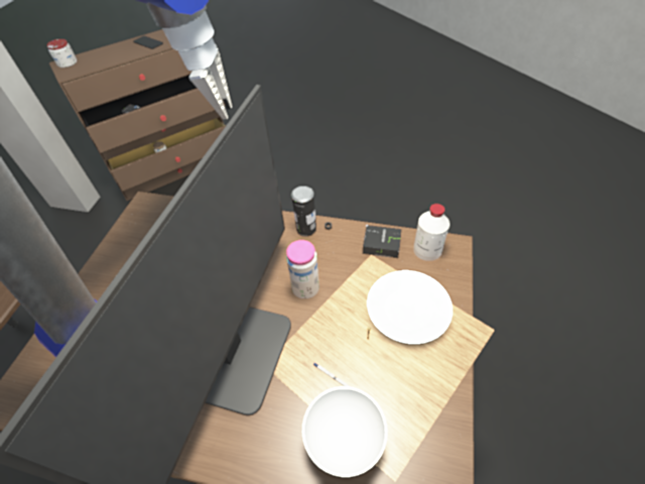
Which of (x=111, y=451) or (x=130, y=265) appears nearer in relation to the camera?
(x=130, y=265)

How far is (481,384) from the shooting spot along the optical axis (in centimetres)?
162.7

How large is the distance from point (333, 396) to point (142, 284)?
42.7cm

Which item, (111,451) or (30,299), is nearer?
(111,451)

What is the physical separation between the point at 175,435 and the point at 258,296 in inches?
14.26

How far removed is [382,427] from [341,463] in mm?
94

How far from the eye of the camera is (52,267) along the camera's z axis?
57.0 cm

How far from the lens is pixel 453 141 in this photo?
2.616m

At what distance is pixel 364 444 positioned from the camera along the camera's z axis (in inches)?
28.82

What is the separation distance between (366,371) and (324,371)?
8.5cm

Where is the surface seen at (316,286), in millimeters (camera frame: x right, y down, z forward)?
(-13, 101, 925)

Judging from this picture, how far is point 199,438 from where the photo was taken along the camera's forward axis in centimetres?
75.8

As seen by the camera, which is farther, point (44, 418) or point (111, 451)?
point (111, 451)

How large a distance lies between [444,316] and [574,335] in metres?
1.211

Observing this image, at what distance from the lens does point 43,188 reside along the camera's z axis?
7.430ft

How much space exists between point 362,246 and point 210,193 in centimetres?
51.1

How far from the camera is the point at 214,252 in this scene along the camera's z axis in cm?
65.1

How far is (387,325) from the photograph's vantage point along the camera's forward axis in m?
0.874

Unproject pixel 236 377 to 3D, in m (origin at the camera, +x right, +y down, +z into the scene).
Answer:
(-0.172, 0.271, 0.818)

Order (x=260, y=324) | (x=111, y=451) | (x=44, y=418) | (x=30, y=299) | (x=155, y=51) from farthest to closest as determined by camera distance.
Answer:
(x=155, y=51)
(x=260, y=324)
(x=30, y=299)
(x=111, y=451)
(x=44, y=418)

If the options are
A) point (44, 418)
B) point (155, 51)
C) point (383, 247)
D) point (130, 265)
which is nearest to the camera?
point (44, 418)

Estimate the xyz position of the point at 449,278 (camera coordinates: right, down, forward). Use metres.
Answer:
(0.298, 0.086, 0.957)

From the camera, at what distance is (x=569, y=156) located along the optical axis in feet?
8.112
